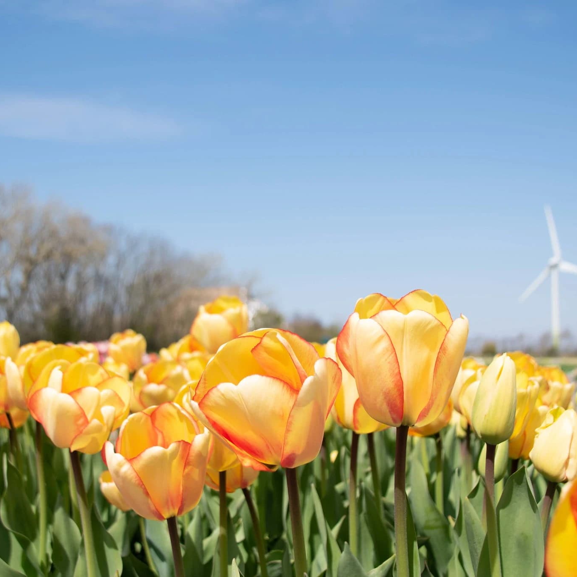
The tulip stem at (353, 497) lies at roughly 64.4 cm from the camera.
The tulip bud at (496, 402) lies at roughly 54.1 cm from the camera.
The orange tulip at (267, 398) lies at roughly 46.0 cm from the camera.
The tulip at (78, 404) lies at roughly 63.6 cm from the camera.
The yellow and red tulip at (403, 356) lies at roughly 47.7 cm from the camera.
The tulip bud at (496, 402) is roughly 2.4 cm across.
A straight line from the tulip at (78, 404) to the orange tulip at (267, 398) would be 22.2 cm long.
From one end to the other, the tulip bud at (496, 402) is roughly 5.3 cm.
